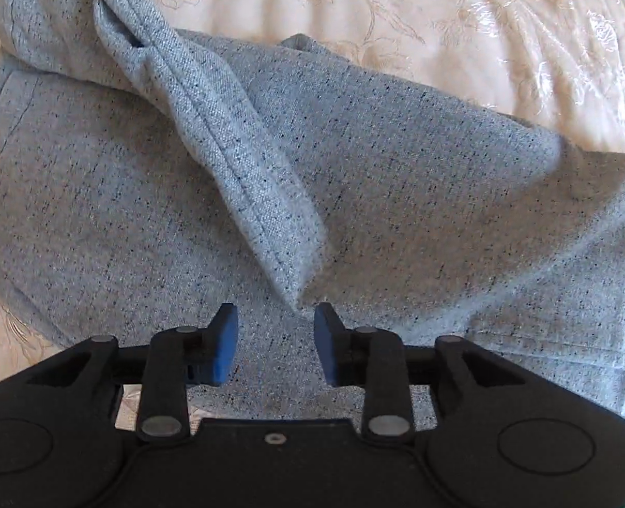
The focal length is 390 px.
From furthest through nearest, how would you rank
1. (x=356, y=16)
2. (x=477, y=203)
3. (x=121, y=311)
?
(x=356, y=16), (x=121, y=311), (x=477, y=203)

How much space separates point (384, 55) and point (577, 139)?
180 mm

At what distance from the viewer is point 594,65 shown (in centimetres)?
27.7

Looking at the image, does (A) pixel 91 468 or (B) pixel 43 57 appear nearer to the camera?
(A) pixel 91 468

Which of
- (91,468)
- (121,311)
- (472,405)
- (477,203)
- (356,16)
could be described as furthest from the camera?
(356,16)

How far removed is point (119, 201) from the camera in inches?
8.95

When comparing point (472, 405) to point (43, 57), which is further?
point (43, 57)

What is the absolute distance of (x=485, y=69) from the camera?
10.47 inches

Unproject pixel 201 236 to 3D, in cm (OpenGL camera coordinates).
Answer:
(-6.8, 1.1, -23.2)

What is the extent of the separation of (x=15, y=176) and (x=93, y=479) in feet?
0.892

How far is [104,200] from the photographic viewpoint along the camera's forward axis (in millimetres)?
226

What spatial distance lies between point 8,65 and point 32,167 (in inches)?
5.06

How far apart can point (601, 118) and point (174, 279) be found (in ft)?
1.253

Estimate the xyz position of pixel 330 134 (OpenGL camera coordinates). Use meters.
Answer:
(0.011, 0.069, -0.216)

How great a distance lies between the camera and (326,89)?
8.65 inches

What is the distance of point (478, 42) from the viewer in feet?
0.886

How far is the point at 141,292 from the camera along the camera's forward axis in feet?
0.737

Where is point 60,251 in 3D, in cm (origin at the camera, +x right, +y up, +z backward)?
(-16.8, -0.1, -22.0)

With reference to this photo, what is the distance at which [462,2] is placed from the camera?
27.7cm

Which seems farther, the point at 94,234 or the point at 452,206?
the point at 94,234

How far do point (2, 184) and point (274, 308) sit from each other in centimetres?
22.7

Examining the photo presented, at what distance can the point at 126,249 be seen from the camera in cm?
22.6

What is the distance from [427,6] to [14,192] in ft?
1.207
